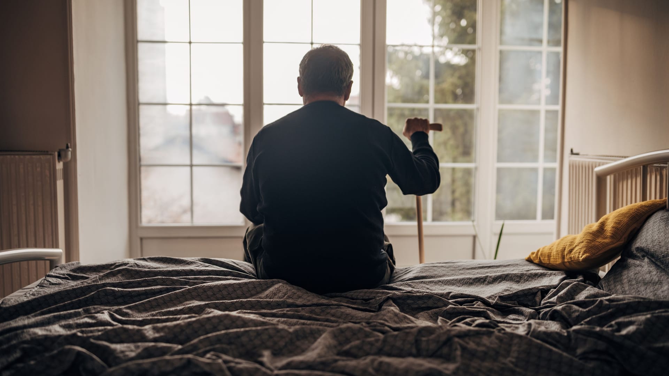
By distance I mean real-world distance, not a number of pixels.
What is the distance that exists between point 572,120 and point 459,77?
35.0 inches

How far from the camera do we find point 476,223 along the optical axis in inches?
138

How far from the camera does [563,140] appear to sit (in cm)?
294

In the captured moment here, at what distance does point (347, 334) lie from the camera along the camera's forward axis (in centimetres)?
106

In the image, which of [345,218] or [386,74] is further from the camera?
[386,74]

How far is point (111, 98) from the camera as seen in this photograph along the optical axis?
302 centimetres

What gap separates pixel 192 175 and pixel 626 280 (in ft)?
9.01

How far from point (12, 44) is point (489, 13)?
9.68ft

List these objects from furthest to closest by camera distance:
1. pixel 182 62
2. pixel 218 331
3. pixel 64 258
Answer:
pixel 182 62
pixel 64 258
pixel 218 331

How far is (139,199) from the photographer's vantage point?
132 inches

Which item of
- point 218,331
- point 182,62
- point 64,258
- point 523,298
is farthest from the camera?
point 182,62

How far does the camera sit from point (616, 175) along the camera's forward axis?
2.35 metres

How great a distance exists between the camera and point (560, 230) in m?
2.95

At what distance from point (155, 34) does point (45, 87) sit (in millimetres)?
994

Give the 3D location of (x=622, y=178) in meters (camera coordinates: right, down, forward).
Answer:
(1.39, -0.05, 2.32)

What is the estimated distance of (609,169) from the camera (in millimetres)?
2049

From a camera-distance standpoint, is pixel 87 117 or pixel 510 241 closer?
pixel 87 117

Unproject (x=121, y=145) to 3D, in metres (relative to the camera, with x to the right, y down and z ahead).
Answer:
(-1.42, -0.28, 3.20)

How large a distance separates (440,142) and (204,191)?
174cm

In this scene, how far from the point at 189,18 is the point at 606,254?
9.60ft

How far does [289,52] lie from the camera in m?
3.35

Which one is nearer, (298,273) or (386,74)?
(298,273)

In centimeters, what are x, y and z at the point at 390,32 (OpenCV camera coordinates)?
(39, -110, 339)
